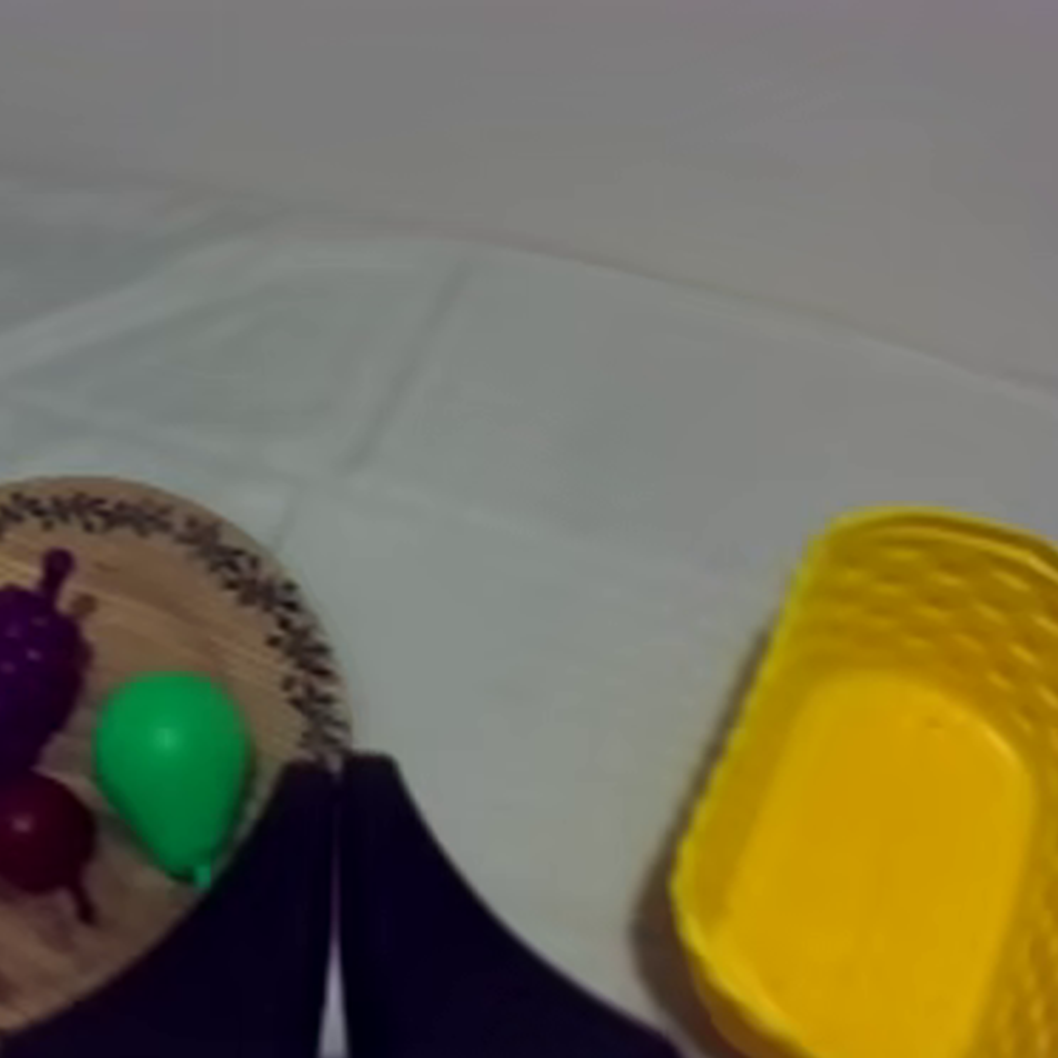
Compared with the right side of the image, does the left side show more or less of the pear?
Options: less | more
more
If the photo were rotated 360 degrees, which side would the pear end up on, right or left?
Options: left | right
left
